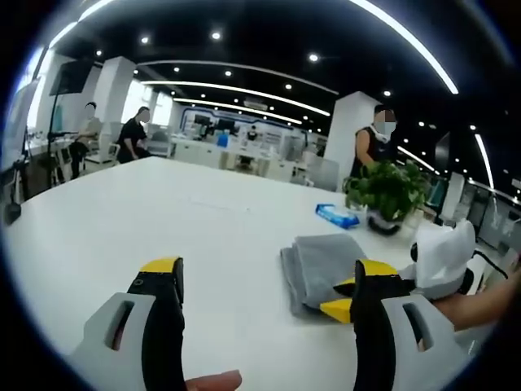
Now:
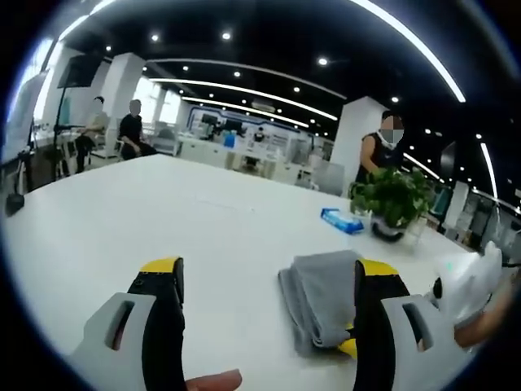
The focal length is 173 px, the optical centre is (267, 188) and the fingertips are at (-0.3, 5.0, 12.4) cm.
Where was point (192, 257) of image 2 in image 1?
[189, 257]
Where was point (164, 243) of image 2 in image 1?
[160, 244]
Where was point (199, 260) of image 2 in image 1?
[196, 260]
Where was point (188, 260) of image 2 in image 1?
[186, 260]
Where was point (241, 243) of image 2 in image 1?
[236, 242]
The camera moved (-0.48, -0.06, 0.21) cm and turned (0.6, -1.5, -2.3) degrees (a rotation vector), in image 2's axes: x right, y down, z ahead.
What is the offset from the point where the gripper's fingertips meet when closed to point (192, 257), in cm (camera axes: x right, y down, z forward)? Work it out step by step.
Match in image 1: (189, 257)
Lens distortion: too large to triangulate
Depth by eye ≈ 26.4 cm
Right of the camera ≈ -13.2 cm
Down from the camera ≈ 12.1 cm
From the fingertips = (right, down, depth) - fingertips = (-13.2, 12.1, 26.4) - (-0.3, 5.0, 12.4) = (-12.9, 7.1, 14.0) cm
Between the fingers? no
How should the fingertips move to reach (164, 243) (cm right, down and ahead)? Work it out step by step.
Match in image 1: (160, 244)
Lens distortion: too large to triangulate
Depth by eye ≈ 27.2 cm
Right of the camera ≈ -19.4 cm
Down from the camera ≈ 10.3 cm
From the fingertips = (right, down, depth) - fingertips = (-19.4, 10.3, 27.2) - (-0.3, 5.0, 12.4) = (-19.1, 5.3, 14.8) cm
Between the fingers? no
